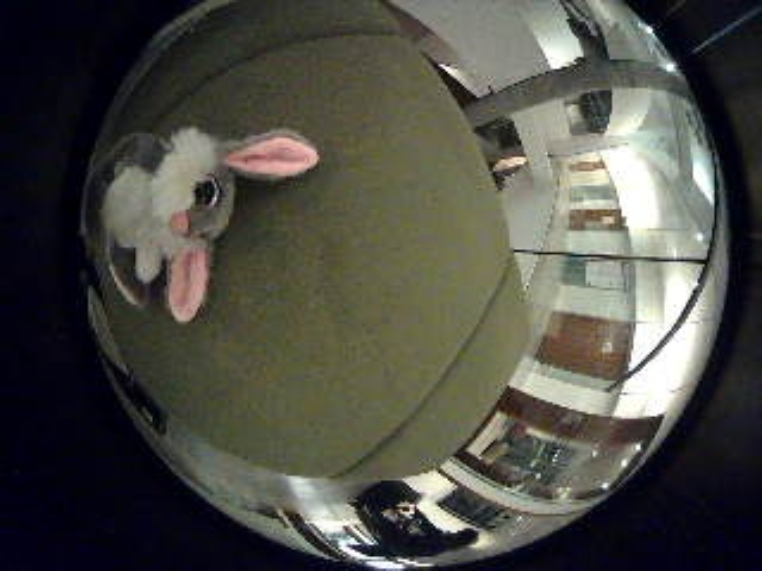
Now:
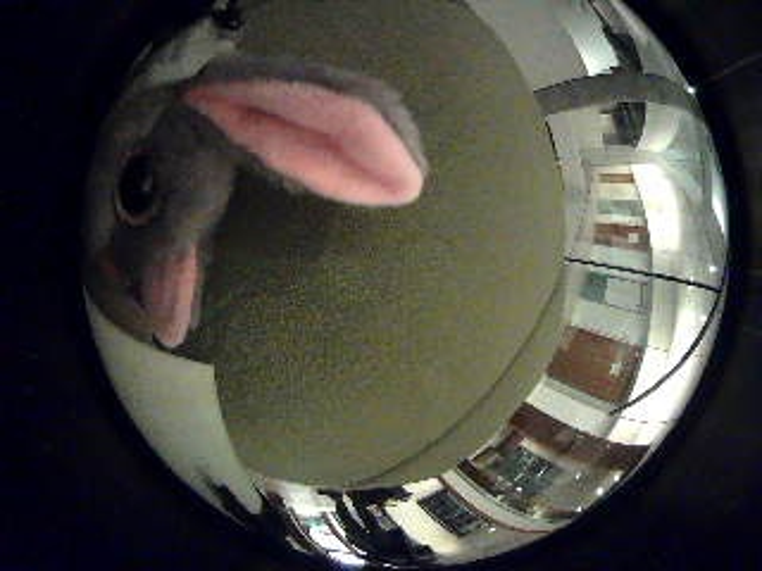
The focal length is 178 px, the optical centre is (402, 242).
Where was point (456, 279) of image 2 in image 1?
[378, 269]
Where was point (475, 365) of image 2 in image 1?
[422, 341]
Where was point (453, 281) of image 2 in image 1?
[377, 270]
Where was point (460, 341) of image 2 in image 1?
[397, 318]
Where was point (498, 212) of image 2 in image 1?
[414, 214]
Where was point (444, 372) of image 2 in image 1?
[389, 345]
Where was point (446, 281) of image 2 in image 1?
[370, 271]
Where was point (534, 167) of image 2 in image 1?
[459, 168]
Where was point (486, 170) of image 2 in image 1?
[398, 183]
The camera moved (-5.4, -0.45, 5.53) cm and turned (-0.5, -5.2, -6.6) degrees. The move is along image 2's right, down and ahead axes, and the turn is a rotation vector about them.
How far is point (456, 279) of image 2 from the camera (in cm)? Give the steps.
Match in image 1: (378, 269)
Lens distortion: small
With the camera's turn undone = (378, 269) rotated by (0.5, 5.2, 6.6) degrees = (391, 265)
Parallax in x = 391 - 456 = -65 px
Pixels from centre = 391 - 402 = -11 px
Depth = (focal length * move right - pixels from centre * move ahead) / parallax = (178 * (-5.4) - (-11) * 5.53) / (-65) = (-961.2 - (-60.83)) / (-65) = -900.37 / (-65) = 13.9 cm
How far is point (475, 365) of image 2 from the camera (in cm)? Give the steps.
Match in image 1: (422, 341)
Lens distortion: too large to triangulate
Depth by eye ~ 17.7 cm
